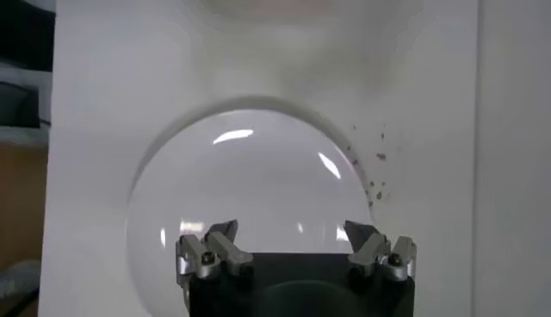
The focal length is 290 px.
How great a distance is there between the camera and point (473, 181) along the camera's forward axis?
42.5cm

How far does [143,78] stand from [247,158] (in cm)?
17.3

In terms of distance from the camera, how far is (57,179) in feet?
1.183

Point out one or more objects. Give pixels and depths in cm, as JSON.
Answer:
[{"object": "bare plate", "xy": [250, 182], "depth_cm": 38.2}]

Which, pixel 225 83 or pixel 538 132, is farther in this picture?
pixel 538 132

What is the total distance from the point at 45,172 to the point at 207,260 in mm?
1236

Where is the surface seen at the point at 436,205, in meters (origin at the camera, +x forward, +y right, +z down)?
(0.416, 0.231, 0.064)

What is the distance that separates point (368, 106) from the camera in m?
0.409

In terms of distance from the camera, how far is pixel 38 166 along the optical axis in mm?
1055

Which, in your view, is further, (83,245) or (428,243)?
(428,243)

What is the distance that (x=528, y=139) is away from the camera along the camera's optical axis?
1.420 feet

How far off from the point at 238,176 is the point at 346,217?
15.9cm

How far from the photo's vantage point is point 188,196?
36.8 cm

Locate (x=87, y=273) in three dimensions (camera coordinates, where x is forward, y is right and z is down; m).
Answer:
(0.361, -0.244, 0.142)

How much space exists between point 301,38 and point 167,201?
0.933 feet

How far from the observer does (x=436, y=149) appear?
41.8 cm

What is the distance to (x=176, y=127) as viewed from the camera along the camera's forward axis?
1.241 ft
